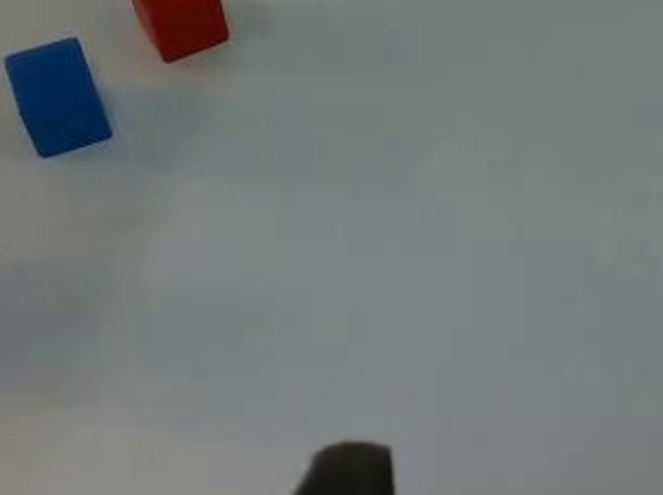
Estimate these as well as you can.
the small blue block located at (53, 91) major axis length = 39 millimeters
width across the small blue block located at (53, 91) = 27 millimeters
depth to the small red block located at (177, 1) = 526 millimeters
